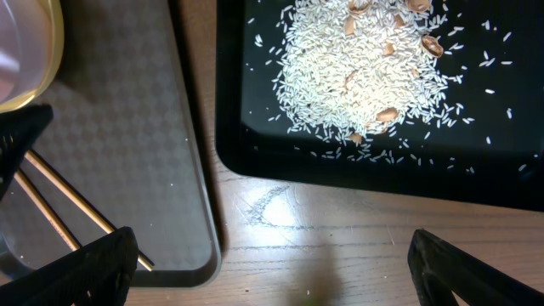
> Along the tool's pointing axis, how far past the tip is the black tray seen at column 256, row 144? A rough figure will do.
approx. 16 cm
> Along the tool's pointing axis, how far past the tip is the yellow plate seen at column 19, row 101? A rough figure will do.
approx. 17 cm
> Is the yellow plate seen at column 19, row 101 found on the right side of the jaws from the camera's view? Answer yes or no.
no
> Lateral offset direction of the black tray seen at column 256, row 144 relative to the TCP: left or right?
left
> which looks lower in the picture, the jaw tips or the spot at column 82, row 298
the spot at column 82, row 298
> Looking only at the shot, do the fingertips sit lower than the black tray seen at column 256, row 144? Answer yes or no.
yes
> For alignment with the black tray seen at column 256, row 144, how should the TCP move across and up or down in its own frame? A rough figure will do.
left by 1 cm, down by 3 cm
